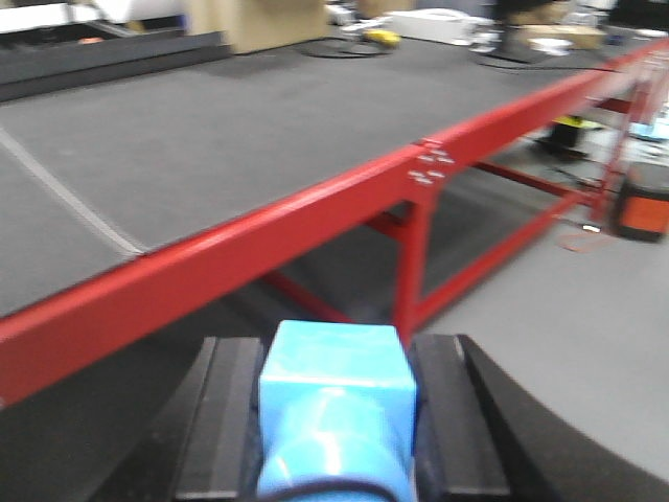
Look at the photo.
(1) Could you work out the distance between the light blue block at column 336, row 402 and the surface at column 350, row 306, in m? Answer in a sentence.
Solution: It comes to 2.41 metres.
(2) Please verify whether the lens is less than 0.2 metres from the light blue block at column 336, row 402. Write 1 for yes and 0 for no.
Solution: 1
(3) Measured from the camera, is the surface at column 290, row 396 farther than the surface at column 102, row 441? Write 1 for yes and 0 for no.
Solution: 0
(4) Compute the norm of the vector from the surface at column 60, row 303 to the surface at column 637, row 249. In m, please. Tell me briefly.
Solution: Close to 3.09 metres.
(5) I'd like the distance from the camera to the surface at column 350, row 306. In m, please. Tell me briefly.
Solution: 2.49 metres.
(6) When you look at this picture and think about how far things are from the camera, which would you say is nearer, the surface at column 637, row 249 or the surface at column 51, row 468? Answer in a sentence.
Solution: The closer one is the surface at column 51, row 468.
